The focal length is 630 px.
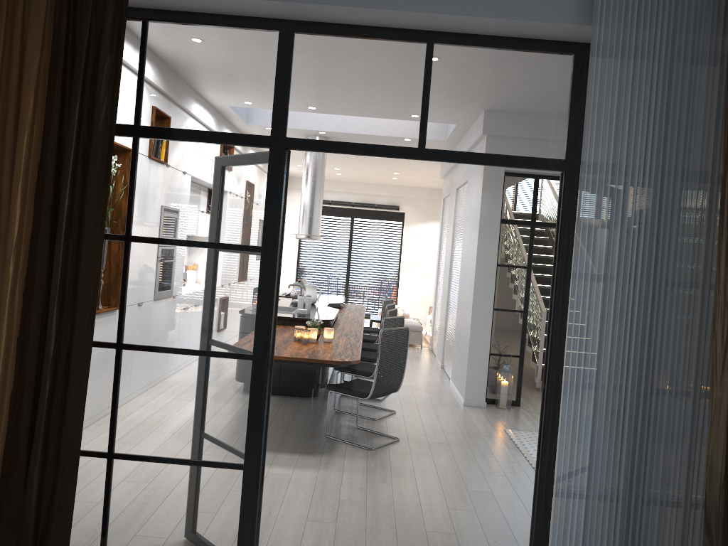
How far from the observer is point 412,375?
342 inches

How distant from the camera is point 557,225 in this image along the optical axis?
298 cm

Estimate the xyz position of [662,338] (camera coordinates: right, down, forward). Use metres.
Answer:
(1.28, 0.35, 2.70)

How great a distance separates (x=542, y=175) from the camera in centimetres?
731

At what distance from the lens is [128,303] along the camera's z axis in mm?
2995

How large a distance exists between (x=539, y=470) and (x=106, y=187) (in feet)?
7.61

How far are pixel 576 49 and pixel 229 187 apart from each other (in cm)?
175

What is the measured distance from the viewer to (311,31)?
297 cm

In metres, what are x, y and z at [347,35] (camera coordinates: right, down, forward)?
(-0.08, -1.04, 2.96)

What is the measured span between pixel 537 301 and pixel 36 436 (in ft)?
23.4

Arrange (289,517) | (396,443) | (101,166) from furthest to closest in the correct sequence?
(396,443) → (289,517) → (101,166)

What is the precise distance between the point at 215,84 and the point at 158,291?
102 centimetres

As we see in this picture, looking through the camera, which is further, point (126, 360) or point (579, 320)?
point (126, 360)

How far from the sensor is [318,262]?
15.7 metres

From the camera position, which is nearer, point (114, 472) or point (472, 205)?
point (114, 472)

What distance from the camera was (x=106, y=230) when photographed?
2.99 metres

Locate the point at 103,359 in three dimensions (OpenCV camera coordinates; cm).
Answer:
(-124, 49, 300)

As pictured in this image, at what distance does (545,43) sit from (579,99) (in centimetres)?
31

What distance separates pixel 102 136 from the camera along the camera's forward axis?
2637 millimetres

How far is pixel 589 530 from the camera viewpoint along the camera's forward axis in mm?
2691

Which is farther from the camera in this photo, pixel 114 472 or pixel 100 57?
pixel 114 472

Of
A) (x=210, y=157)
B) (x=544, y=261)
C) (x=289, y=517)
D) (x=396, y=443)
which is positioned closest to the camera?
(x=210, y=157)

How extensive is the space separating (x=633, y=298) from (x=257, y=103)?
1.92 m
